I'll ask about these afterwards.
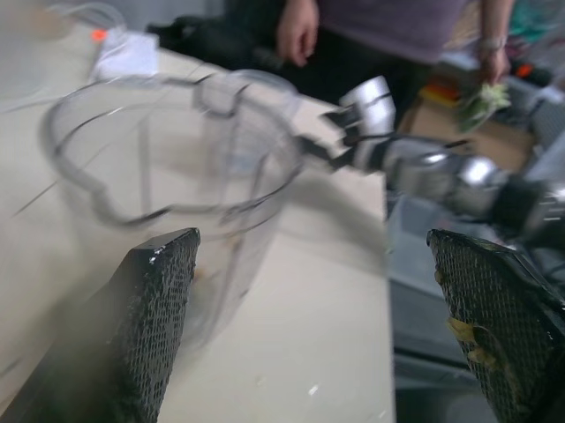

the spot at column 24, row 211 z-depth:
34 cm
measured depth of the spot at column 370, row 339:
33 cm
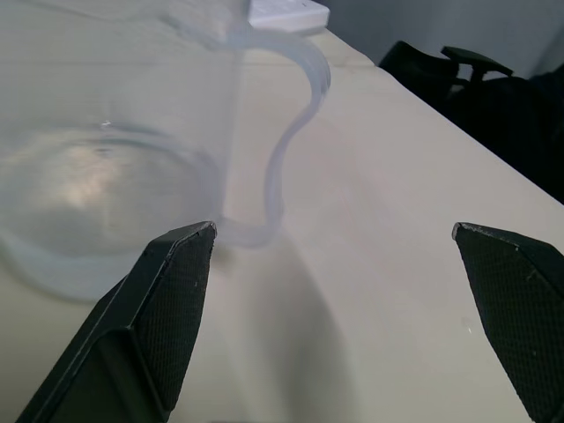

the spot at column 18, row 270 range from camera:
12 cm
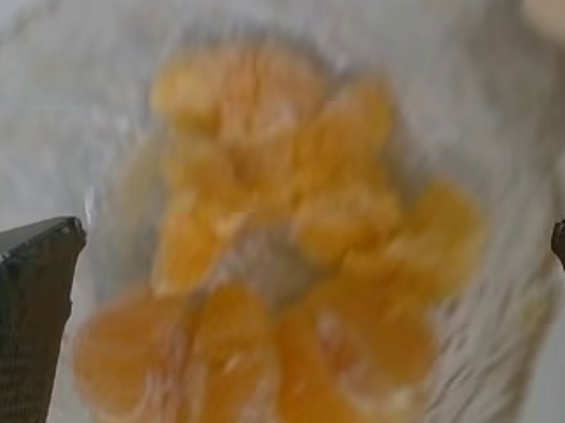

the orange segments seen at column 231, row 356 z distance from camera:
21 cm
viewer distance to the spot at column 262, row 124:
24 cm
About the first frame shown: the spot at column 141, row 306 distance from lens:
6 cm
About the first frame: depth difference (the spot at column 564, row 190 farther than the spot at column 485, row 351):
25 cm
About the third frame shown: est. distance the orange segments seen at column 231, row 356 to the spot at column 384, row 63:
13 cm
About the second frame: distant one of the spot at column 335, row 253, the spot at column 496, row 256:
the spot at column 335, row 253
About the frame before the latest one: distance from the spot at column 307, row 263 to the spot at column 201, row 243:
8 cm
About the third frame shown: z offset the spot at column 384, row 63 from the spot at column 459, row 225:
5 cm
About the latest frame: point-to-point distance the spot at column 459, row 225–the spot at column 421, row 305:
3 cm
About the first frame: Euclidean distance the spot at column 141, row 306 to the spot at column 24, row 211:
36 cm
